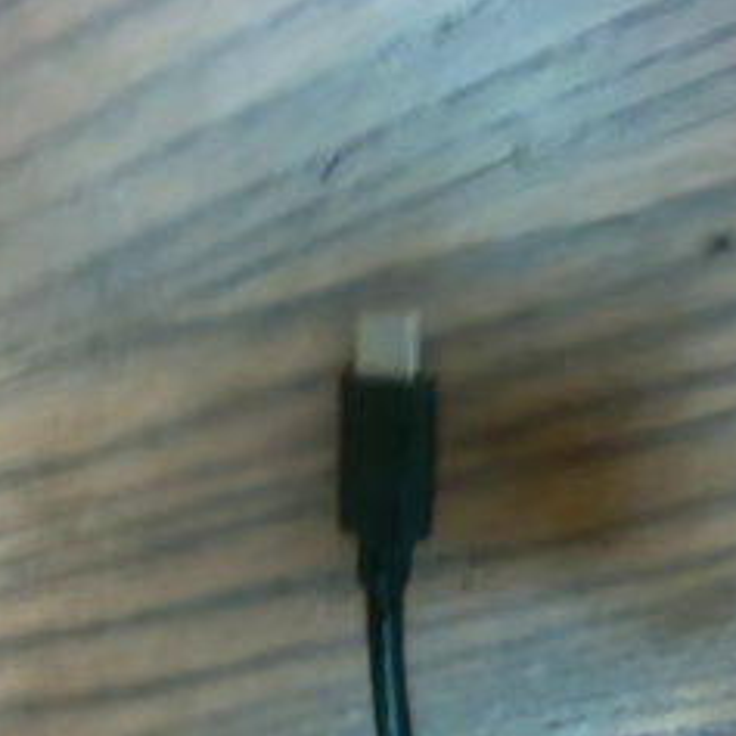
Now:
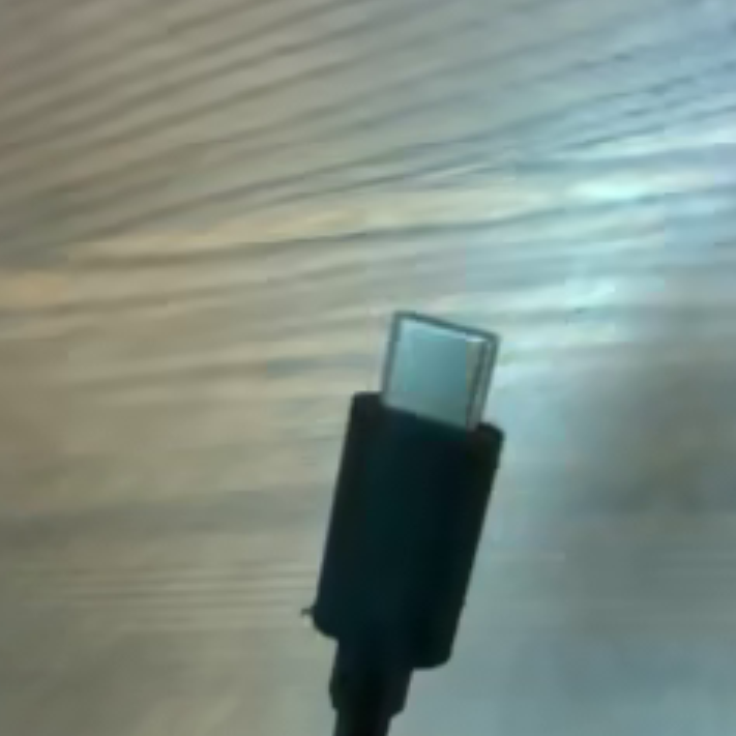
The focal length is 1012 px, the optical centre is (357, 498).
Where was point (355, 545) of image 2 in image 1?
on the gripper
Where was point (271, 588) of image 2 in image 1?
out of view
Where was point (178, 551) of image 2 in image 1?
out of view
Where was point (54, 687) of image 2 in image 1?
out of view
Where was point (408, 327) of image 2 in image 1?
moved
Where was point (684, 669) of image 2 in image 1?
out of view
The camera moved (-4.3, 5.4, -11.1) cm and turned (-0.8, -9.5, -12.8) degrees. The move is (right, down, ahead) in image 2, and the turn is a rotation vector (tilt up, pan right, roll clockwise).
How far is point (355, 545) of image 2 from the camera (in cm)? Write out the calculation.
In image 1: it moves with the camera, so can't triangulate
Depth ≈ 8.5 cm
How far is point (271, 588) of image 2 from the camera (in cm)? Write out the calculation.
In image 1: out of view, so can't triangulate
Depth ≈ 27.8 cm
